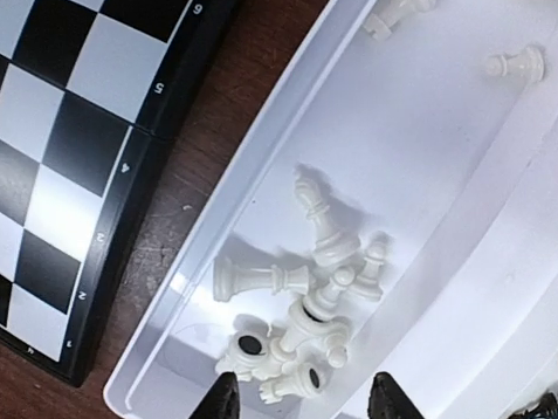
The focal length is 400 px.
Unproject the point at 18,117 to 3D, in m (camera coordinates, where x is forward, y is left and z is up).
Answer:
(0.137, 0.108, 0.036)

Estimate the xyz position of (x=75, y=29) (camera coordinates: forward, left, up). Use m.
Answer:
(0.128, 0.079, 0.067)

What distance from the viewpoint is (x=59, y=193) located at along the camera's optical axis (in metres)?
0.146

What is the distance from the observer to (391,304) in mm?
164

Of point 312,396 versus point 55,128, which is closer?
point 55,128

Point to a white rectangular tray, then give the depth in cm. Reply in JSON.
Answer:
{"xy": [433, 160], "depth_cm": 15.4}

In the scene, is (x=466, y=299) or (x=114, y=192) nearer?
(x=114, y=192)

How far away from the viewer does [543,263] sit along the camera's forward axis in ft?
0.553

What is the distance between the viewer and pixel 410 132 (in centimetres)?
15.1

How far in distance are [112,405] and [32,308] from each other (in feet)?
0.201

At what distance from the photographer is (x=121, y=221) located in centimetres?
15.1

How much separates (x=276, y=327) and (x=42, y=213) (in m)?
0.113

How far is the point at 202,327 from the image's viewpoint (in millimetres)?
176

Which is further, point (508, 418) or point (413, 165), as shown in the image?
point (508, 418)

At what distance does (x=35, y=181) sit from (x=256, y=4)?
0.381 feet

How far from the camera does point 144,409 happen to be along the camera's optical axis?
0.502 feet

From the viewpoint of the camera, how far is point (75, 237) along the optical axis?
0.152m

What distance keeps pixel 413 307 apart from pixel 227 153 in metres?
0.097
